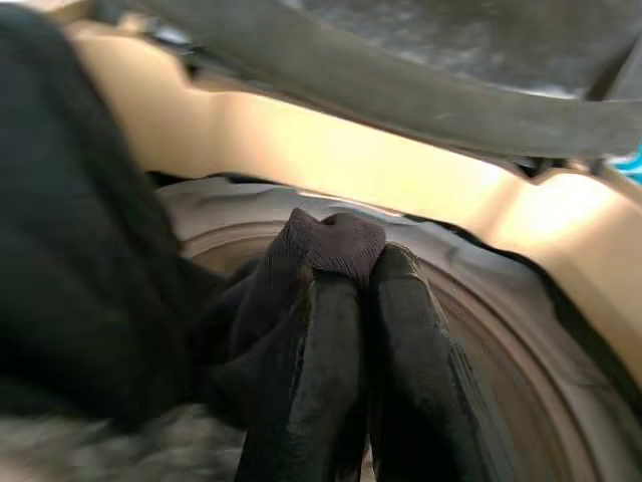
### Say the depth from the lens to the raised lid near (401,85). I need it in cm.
The raised lid near (401,85) sits about 31.6 cm away.

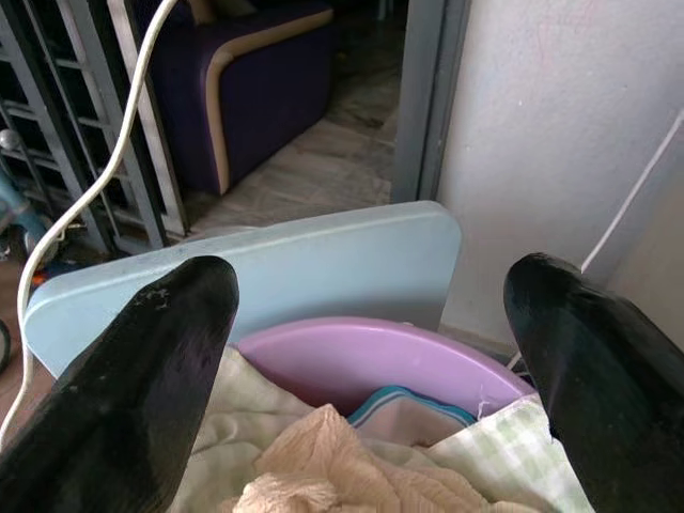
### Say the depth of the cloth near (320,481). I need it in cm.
The cloth near (320,481) sits about 24.3 cm away.

